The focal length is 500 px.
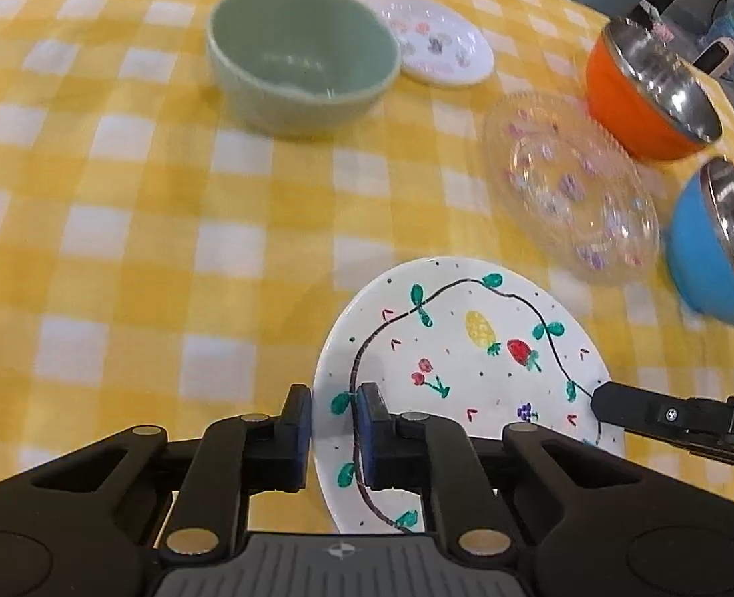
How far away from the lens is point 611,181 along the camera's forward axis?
318 mm

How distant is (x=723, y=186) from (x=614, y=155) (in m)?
0.088

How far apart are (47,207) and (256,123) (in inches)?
4.23

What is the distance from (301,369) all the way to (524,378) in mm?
90

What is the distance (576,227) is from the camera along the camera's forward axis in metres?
0.289

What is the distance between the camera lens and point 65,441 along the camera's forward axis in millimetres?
160

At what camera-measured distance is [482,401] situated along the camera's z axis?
17.7cm

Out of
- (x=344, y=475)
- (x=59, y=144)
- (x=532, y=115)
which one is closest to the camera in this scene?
(x=344, y=475)

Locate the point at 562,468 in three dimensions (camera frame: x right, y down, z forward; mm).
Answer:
(34, 30, 79)

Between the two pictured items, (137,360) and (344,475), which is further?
(137,360)

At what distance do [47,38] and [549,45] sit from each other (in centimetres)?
39.4

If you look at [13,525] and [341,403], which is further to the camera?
[341,403]

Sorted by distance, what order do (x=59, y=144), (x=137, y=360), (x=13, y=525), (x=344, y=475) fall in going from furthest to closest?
(x=59, y=144) > (x=137, y=360) > (x=344, y=475) > (x=13, y=525)

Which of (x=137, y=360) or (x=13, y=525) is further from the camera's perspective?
(x=137, y=360)

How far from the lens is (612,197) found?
31.3 centimetres

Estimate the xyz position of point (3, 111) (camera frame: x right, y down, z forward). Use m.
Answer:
(-0.192, -0.098, 0.198)

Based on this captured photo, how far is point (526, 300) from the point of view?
193 mm

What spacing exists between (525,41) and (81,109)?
345mm

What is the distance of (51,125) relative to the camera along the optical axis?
0.673ft

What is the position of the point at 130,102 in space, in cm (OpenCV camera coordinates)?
(-12.3, -10.2, 22.5)

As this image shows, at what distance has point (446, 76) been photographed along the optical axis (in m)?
0.302

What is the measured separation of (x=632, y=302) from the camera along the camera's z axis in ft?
0.937

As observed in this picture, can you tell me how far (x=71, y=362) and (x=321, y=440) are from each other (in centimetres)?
10.7
